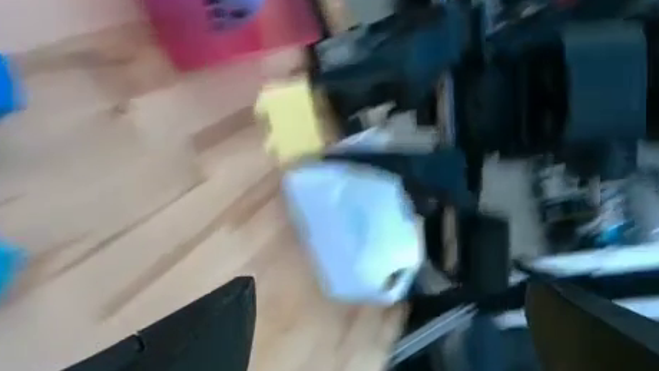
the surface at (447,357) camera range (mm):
804
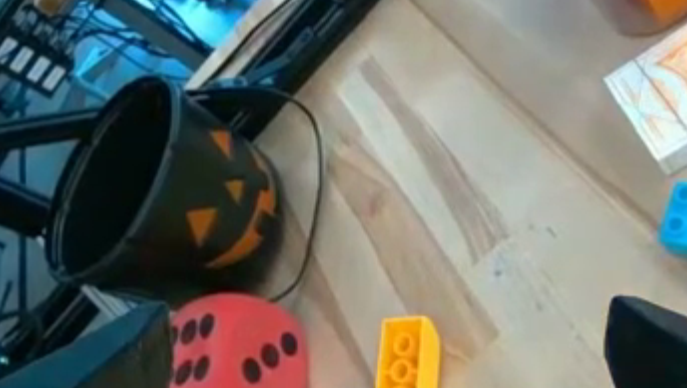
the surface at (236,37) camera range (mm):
750
